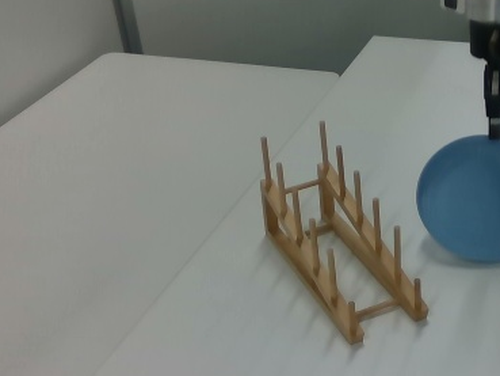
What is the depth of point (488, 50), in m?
1.144
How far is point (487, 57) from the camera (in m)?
1.150
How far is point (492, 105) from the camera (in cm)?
117.0
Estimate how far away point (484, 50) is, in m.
1.148
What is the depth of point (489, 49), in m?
1.142
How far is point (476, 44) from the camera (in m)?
1.154
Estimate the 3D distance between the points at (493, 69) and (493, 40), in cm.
4.2
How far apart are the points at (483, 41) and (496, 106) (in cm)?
9.3
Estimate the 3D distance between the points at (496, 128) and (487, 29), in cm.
15.5
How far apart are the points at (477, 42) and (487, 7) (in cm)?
5.6
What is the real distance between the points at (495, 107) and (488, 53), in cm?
7.7
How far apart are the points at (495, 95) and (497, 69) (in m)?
0.038
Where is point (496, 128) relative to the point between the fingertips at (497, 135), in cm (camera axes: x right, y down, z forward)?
-0.7, -0.7, -2.1
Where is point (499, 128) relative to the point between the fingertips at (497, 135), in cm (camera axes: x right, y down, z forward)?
-0.3, -0.7, -2.2
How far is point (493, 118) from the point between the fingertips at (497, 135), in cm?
3.7
